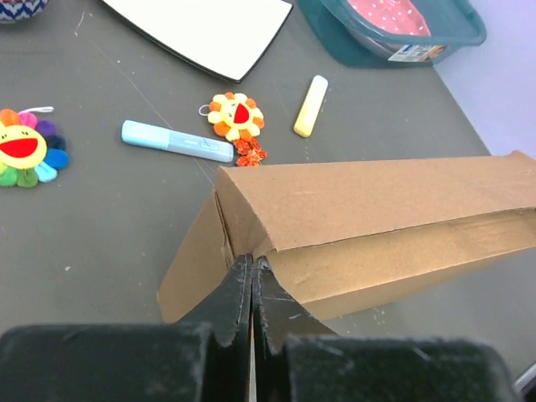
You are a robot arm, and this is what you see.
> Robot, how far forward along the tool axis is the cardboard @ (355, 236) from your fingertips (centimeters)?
1.2 cm.
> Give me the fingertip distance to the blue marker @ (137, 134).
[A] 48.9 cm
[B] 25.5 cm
[B]
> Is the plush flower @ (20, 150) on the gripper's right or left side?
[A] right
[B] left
[B]
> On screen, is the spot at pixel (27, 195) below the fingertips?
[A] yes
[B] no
[B]
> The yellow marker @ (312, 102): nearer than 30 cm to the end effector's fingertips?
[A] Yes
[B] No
[B]
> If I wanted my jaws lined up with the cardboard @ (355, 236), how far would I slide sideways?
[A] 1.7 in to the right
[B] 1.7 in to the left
[A]
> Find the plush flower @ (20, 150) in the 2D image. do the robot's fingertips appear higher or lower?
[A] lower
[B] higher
[A]
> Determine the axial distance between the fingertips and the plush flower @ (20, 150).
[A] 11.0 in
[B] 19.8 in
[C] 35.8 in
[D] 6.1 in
[D]
